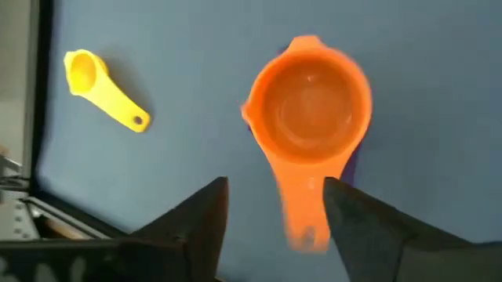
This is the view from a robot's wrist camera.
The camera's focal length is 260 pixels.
Input: Is the gripper pointing at the orange cup at column 309, row 110 tightly enough, meaning within 2 cm? Yes or no?
Output: No
Input: Depth to the orange cup at column 309, row 110, please. (Unit: centimetres) No need to be exact. Digits only.
Output: 22
